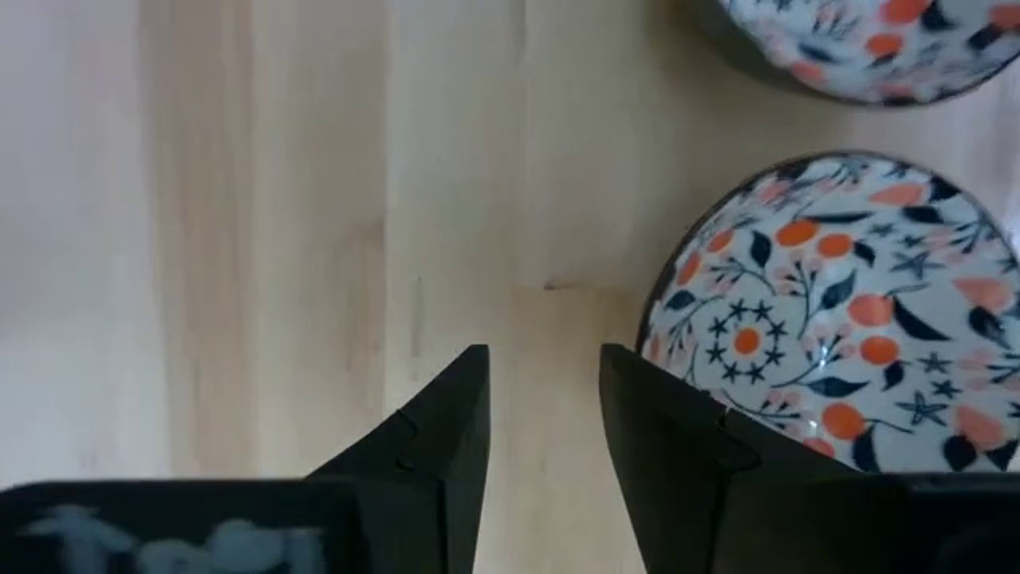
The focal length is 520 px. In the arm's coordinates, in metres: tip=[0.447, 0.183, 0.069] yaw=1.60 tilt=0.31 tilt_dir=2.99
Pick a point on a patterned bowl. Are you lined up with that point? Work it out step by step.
Patterned bowl: at (834, 310)
Where the gripper would land: (527, 328)
Gap right in the image ~ 0.105 m
Gap up in the image ~ 0.008 m
Image right, in the arm's axes = (cos(yaw), sin(yaw)) = (cos(1.60), sin(1.60)) = (-0.029, 1.000)
Image up, in the arm's axes = (-sin(yaw), cos(yaw)) = (-1.000, -0.029)
Move = gap right * image right + gap up * image up = 0.105 * (-0.029, 1.000) + 0.008 * (-1.000, -0.029) = (-0.011, 0.105) m
Goal = tip + move = (0.447, 0.183) + (-0.011, 0.105) = (0.436, 0.288) m
Distance to move = sqrt((-0.011)**2 + 0.105**2) = 0.106 m
Lined up (within 0.02 m)? 0.106 >= 0.02, so no
